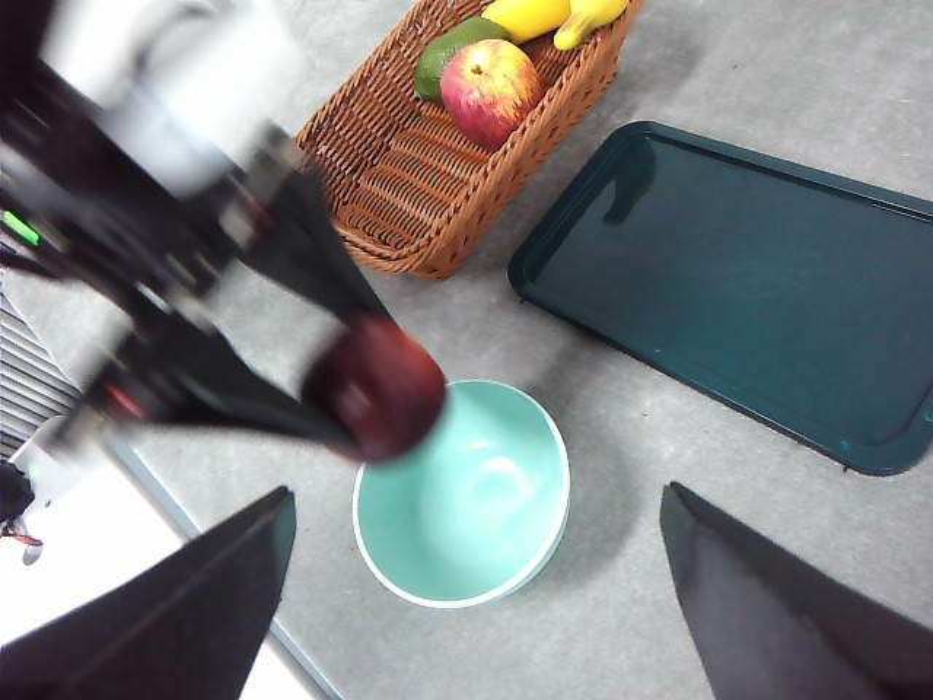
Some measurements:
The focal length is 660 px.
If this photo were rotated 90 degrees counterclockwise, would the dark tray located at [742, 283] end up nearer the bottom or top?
Top.
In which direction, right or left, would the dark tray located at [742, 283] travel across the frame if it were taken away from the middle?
Right.
